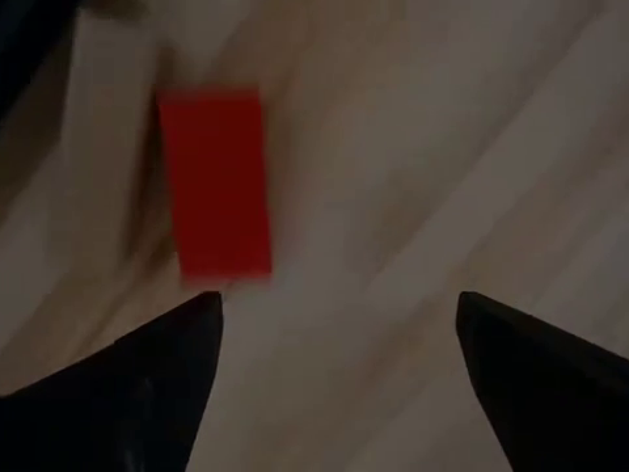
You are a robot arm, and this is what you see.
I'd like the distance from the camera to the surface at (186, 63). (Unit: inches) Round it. About 5 in from the camera.
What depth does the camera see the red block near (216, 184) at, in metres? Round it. Around 0.13 m.
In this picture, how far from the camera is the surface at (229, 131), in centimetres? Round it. The surface at (229, 131) sits about 13 cm away.
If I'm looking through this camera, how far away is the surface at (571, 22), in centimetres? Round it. 15 cm.
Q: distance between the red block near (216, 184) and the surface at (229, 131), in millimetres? Estimated: 16 mm.
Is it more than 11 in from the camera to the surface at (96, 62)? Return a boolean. false
